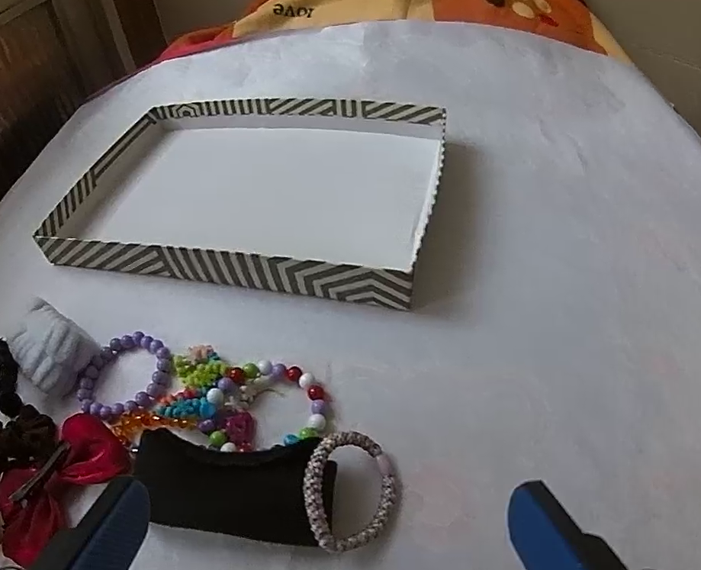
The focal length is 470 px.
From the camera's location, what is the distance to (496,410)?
25.2 centimetres

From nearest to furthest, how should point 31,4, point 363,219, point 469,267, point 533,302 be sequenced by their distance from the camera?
point 533,302 → point 469,267 → point 363,219 → point 31,4

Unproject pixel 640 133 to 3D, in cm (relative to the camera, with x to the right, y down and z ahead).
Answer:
(32.8, -18.4, 43.9)

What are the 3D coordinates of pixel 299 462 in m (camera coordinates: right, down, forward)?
(-0.024, 0.083, 0.208)

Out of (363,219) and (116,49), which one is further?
(116,49)

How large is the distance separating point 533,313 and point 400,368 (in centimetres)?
10.1

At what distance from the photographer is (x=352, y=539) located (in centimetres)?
19.6

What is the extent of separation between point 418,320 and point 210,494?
6.51 inches

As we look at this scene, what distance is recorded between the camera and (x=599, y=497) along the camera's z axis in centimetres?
21.1

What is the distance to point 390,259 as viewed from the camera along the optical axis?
335mm

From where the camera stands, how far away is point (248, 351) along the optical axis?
0.947 feet

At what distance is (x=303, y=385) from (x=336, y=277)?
0.070 metres

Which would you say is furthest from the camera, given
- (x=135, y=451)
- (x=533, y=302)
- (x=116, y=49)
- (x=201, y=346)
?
(x=116, y=49)

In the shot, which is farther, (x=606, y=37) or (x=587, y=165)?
(x=606, y=37)

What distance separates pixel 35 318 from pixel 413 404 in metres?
0.262

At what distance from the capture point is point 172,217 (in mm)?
388

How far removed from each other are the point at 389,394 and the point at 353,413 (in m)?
0.024

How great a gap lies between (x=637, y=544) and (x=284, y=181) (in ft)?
1.250

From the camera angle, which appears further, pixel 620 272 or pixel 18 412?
pixel 620 272

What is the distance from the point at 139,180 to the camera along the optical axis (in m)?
0.438

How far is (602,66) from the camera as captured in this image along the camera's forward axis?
482mm

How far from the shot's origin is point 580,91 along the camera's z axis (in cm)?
46.6

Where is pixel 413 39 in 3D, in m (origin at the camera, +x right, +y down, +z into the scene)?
(0.076, -0.291, 0.495)
